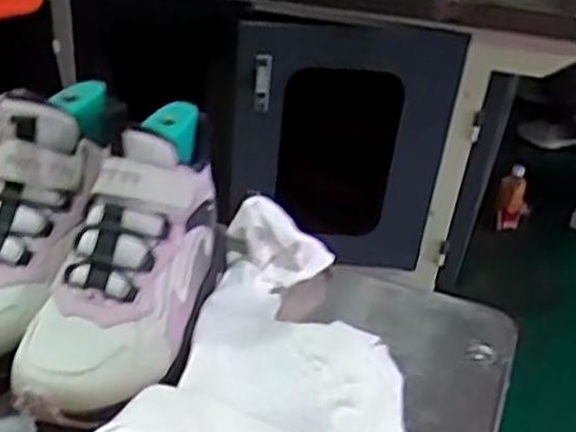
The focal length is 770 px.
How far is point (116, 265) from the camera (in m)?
0.460
